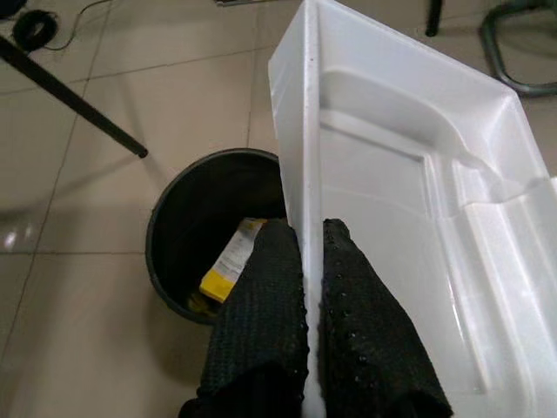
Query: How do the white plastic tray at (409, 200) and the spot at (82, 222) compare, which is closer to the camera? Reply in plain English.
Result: The white plastic tray at (409, 200) is the nearer one.
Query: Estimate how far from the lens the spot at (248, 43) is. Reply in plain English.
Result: About 912 mm from the camera.
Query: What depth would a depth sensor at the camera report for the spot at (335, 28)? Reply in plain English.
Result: About 156 mm.
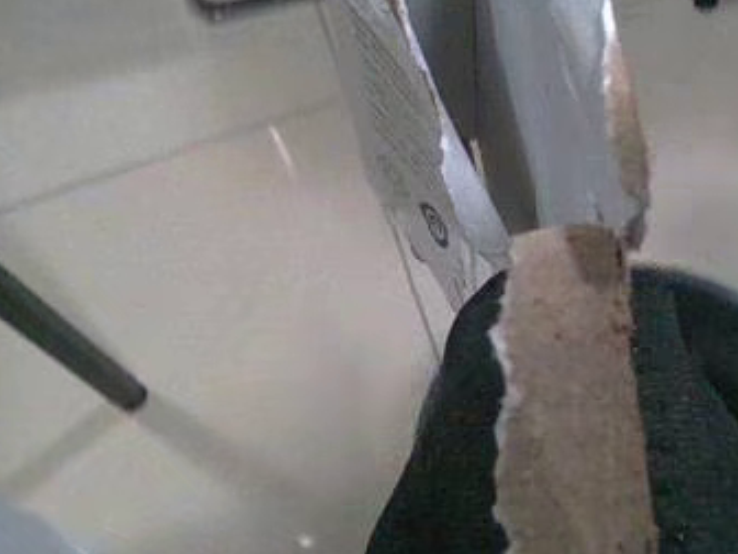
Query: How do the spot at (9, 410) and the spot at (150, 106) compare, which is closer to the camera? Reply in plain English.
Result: The spot at (9, 410) is the nearer one.
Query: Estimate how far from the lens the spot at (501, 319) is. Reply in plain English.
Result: About 64 mm from the camera.
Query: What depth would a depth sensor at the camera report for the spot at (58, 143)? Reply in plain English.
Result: About 1056 mm.
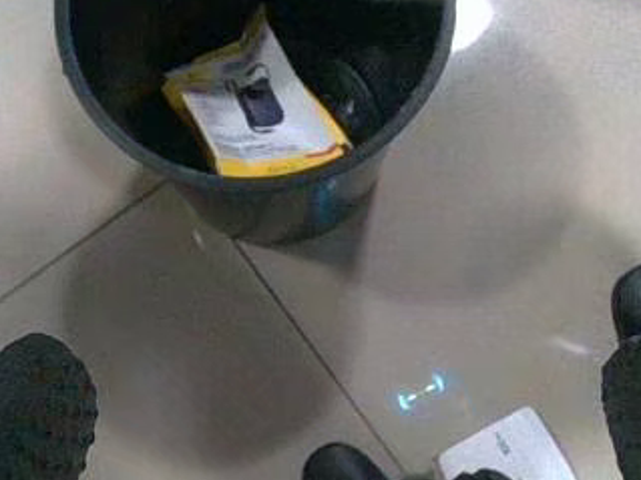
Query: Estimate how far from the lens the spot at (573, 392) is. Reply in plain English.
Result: About 687 mm from the camera.
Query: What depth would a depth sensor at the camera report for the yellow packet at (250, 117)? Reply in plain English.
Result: About 662 mm.
